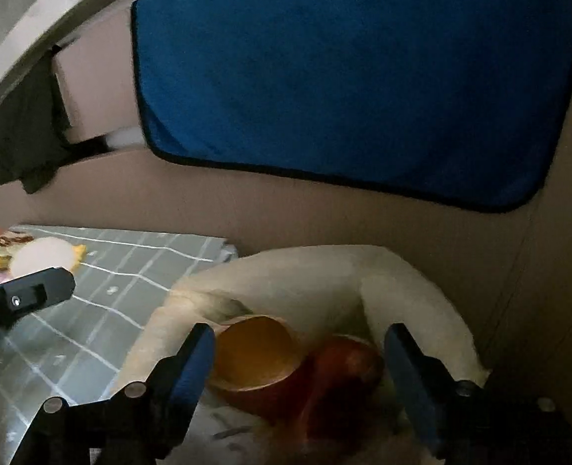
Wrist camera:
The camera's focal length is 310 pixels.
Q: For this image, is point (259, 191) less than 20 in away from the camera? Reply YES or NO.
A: YES.
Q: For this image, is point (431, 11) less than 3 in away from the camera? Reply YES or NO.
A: NO.
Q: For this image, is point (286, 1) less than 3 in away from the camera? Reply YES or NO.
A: NO.
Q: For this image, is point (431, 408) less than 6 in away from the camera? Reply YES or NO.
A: YES.
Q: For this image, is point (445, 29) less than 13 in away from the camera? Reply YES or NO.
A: YES.
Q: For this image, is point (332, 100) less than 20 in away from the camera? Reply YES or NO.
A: YES.
